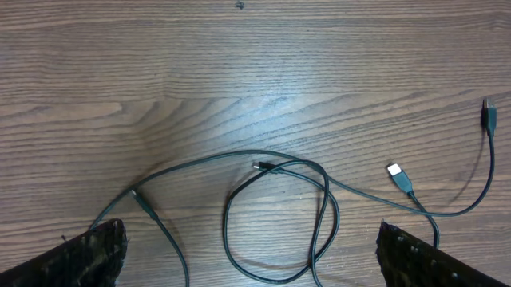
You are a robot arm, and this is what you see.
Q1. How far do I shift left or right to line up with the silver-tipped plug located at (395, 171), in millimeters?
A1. 179 right

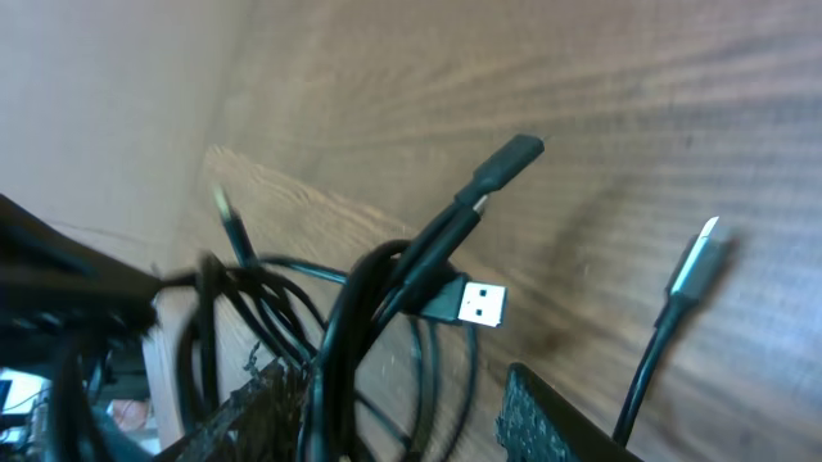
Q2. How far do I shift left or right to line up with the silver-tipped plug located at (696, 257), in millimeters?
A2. 108 right

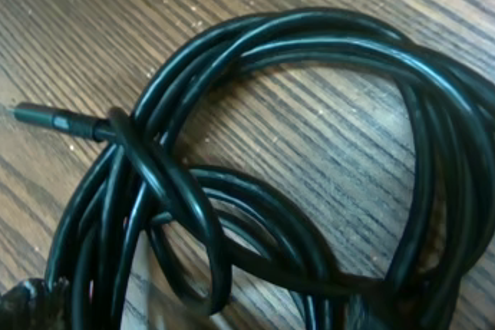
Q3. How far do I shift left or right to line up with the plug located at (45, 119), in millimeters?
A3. 64 left

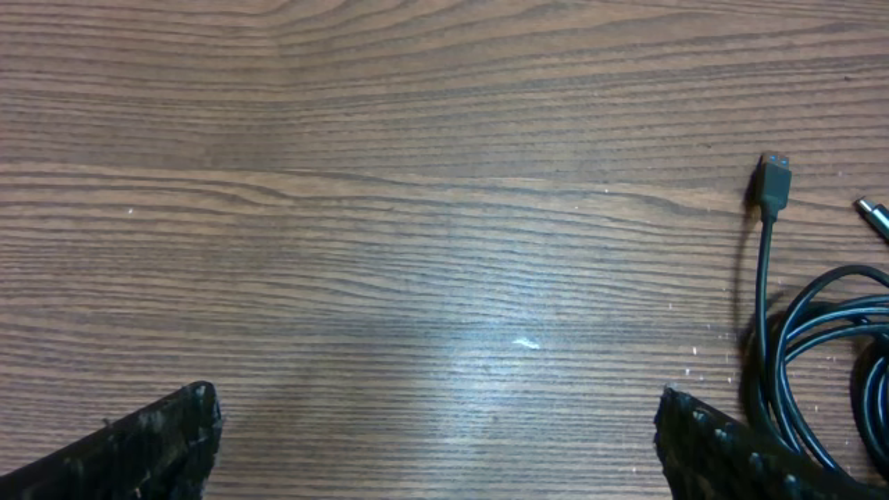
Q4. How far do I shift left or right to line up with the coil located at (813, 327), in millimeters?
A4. 169 right

